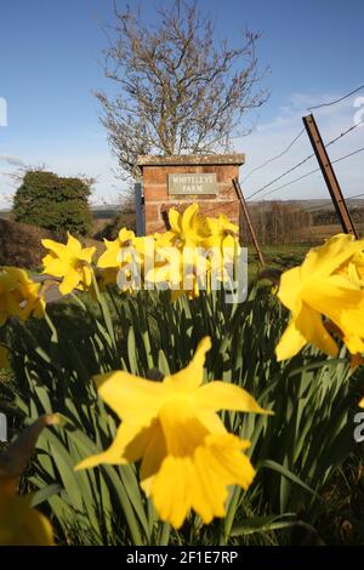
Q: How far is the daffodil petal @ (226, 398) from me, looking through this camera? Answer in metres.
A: That's 0.286m.
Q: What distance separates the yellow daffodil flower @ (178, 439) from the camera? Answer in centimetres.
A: Around 28.3cm.
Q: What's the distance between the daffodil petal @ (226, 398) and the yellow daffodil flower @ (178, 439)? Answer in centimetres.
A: Around 3.1cm, point to point.
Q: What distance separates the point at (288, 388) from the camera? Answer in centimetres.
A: Roughly 40.6cm from the viewpoint.
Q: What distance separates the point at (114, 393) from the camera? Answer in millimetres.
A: 277mm.
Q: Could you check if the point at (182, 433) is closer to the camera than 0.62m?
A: yes
